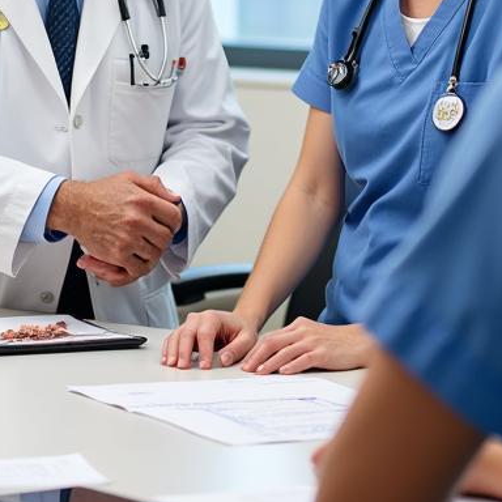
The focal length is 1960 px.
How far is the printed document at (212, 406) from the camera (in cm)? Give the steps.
Edges: (72, 392), (353, 392)
Actual size ~ 31.1 cm
Size in pixels = 353 - 72 = 281 px
Distance = focal length * actual size / size in pixels = 1960 * 31.1 / 281 = 216.9 cm
